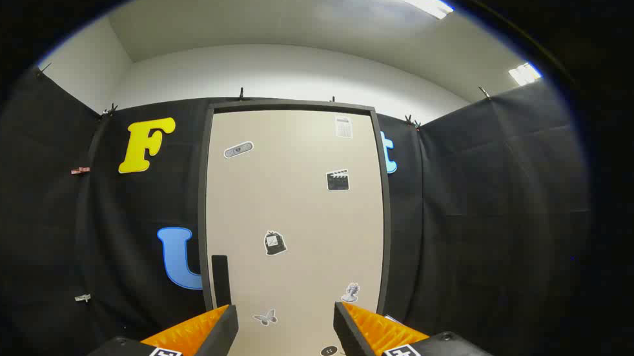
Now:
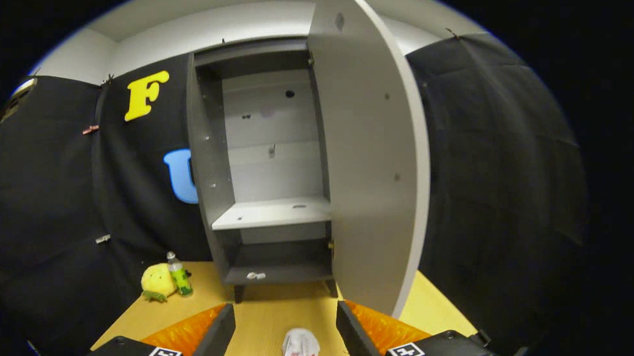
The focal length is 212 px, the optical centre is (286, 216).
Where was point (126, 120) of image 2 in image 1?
[120, 173]
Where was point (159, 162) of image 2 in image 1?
[152, 234]
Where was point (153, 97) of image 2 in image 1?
[154, 150]
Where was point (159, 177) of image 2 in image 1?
[150, 250]
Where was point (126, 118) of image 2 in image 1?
[120, 169]
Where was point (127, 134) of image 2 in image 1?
[118, 187]
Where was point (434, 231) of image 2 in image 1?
[436, 311]
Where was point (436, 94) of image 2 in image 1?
[452, 172]
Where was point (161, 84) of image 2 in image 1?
[164, 135]
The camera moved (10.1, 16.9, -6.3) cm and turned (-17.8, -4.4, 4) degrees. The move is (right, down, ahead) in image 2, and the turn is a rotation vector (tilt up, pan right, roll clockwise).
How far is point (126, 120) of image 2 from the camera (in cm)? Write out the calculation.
In image 1: (120, 173)
Lens distortion: too large to triangulate
Depth ≈ 74.3 cm
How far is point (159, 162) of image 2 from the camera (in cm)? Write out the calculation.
In image 1: (152, 234)
Lens distortion: too large to triangulate
Depth ≈ 84.3 cm
